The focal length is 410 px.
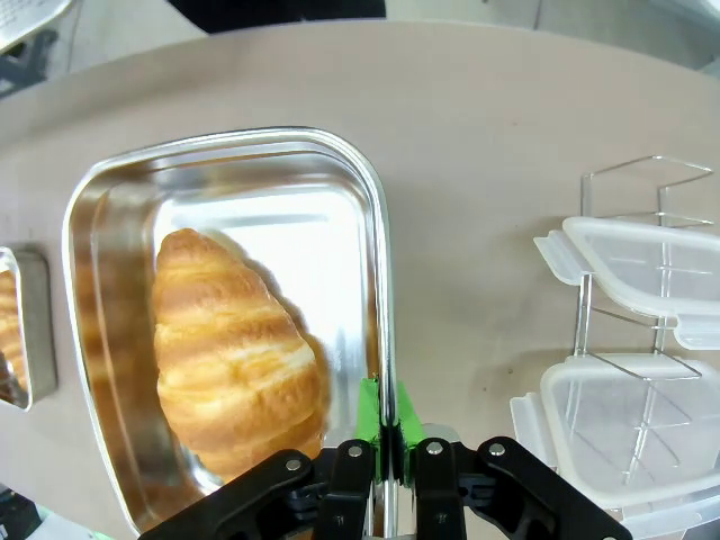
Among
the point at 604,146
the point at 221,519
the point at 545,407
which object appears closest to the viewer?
the point at 221,519

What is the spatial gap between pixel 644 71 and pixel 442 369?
13.54 inches

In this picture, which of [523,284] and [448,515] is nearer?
[448,515]

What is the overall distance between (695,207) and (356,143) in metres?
0.326

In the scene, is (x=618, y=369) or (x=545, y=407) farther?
(x=618, y=369)

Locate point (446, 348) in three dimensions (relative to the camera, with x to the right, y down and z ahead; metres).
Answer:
(0.071, 0.056, 0.329)

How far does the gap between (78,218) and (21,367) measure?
1.231 feet

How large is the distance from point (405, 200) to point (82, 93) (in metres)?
0.383

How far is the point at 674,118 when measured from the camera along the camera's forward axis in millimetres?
284

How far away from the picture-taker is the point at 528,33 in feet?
0.979

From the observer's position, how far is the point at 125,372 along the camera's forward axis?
0.167 meters

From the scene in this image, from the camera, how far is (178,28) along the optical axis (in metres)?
1.222

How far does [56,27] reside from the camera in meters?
1.279

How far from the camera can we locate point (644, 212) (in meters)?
0.297

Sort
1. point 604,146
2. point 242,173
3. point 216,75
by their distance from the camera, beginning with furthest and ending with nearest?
1. point 216,75
2. point 604,146
3. point 242,173

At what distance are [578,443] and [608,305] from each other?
0.131m

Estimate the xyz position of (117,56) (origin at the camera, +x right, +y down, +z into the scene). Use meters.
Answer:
(-0.974, -0.899, 1.255)

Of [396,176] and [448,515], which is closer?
[448,515]

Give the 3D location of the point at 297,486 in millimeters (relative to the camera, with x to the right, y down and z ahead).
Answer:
(-16, 53, 94)

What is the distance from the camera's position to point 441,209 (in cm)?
32.1

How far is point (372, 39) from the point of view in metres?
0.315

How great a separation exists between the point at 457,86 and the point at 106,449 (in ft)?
1.151

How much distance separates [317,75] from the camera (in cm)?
32.3
